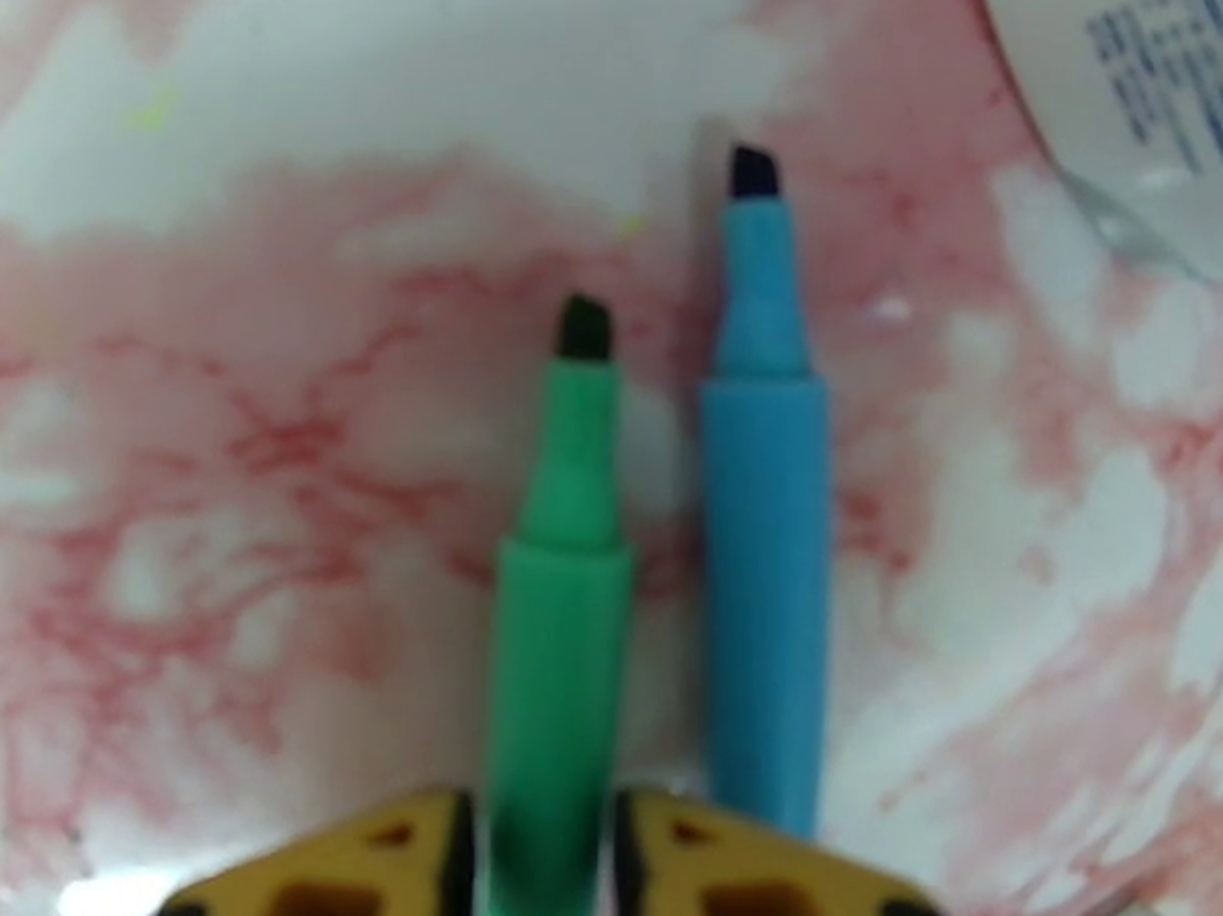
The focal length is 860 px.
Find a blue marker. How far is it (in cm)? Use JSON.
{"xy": [765, 497], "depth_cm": 8.9}
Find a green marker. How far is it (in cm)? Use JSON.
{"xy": [557, 640], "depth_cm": 8.6}
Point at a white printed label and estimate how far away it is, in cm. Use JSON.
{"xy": [1211, 48], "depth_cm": 6.0}
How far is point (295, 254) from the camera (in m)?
0.092
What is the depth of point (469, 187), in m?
0.094
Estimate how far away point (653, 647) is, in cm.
10.2
